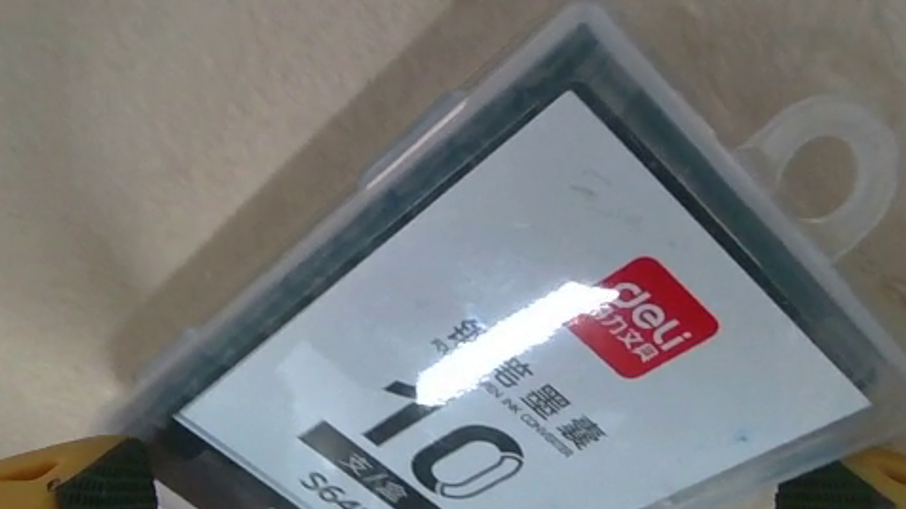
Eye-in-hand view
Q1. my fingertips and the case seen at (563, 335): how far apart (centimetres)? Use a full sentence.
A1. The straight-line distance between the gripper tips and the case seen at (563, 335) is 2.9 centimetres.

